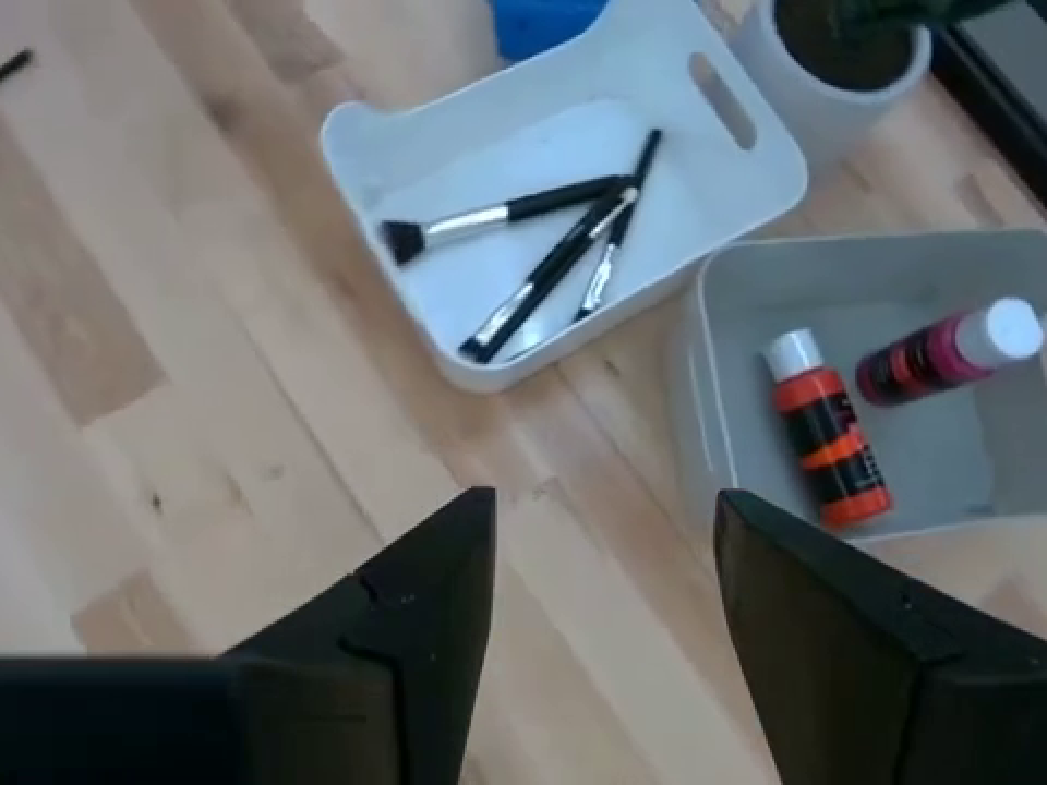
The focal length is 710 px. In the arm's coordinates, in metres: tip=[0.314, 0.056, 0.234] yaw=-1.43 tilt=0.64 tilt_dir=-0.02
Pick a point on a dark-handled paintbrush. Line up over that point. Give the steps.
Dark-handled paintbrush: at (406, 236)
Spot straight below the gripper: (502, 570)
Gap right in the picture ~ -0.053 m
Gap up in the picture ~ 0.165 m
Picture right, in the arm's axes = (cos(yaw), sin(yaw)) = (cos(-1.43), sin(-1.43)) = (0.140, -0.990)
Picture up, in the arm's axes = (-sin(yaw), cos(yaw)) = (0.990, 0.140)
Move = gap right * picture right + gap up * picture up = -0.053 * (0.140, -0.990) + 0.165 * (0.990, 0.140) = (0.156, 0.076) m
Target = tip + move = (0.314, 0.056) + (0.156, 0.076) = (0.470, 0.132) m
Distance to move = sqrt(0.156**2 + 0.076**2) = 0.174 m
Lined up before the move (within 0.02 m)? 0.174 >= 0.02, so no
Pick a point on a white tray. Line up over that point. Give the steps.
White tray: at (537, 129)
Spot straight below the gripper: (502, 570)
Gap right in the picture ~ 0.015 m
Gap up in the picture ~ 0.243 m
Picture right, in the arm's axes = (cos(yaw), sin(yaw)) = (cos(-1.43), sin(-1.43)) = (0.140, -0.990)
Picture up, in the arm's axes = (-sin(yaw), cos(yaw)) = (0.990, 0.140)
Move = gap right * picture right + gap up * picture up = 0.015 * (0.140, -0.990) + 0.243 * (0.990, 0.140) = (0.243, 0.019) m
Target = tip + move = (0.314, 0.056) + (0.243, 0.019) = (0.557, 0.075) m
Distance to move = sqrt(0.243**2 + 0.019**2) = 0.244 m
Lined up before the move (within 0.02 m)? 0.244 >= 0.02, so no
